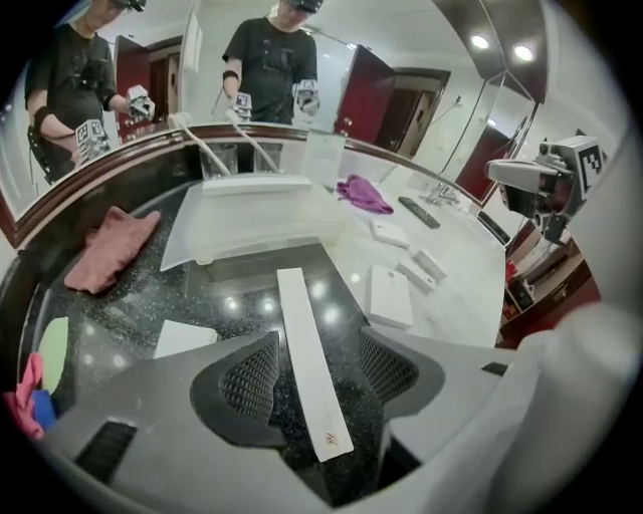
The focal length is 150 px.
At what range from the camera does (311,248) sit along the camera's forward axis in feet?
0.77

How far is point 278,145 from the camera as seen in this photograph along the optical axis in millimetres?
323

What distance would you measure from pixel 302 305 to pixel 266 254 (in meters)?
0.09

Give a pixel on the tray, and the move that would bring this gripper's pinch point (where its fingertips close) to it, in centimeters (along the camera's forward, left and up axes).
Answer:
(236, 224), offset (6.1, 10.6, 8.9)

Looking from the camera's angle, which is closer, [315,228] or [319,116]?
[315,228]

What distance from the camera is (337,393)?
0.11m

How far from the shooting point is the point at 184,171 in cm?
25.8

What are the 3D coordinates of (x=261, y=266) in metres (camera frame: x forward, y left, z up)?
(0.190, 0.071, -0.017)

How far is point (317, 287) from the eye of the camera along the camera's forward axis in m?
0.19

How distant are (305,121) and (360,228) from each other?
7.792 ft

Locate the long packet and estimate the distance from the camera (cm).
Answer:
[298,302], 15.3 cm

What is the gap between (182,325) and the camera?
0.349 ft

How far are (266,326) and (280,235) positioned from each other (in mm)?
101

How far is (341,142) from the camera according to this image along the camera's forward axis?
31.9 cm

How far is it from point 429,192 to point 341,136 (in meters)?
0.76

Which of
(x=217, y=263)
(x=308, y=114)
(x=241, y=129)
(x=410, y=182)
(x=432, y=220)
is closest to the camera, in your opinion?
(x=217, y=263)

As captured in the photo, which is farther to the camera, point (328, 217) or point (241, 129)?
point (241, 129)

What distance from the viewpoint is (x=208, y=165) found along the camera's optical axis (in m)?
0.24

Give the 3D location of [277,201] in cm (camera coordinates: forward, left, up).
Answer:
(22.5, 6.0, 8.2)
